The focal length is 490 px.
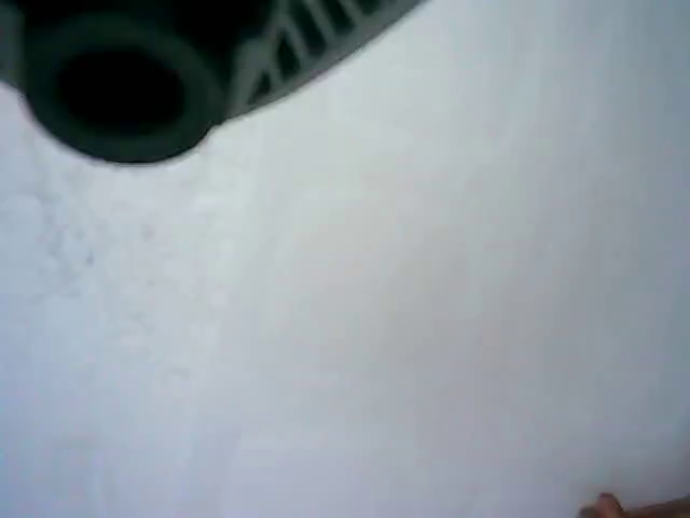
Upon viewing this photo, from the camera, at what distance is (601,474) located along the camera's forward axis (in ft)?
0.940

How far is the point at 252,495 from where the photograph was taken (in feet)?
0.873
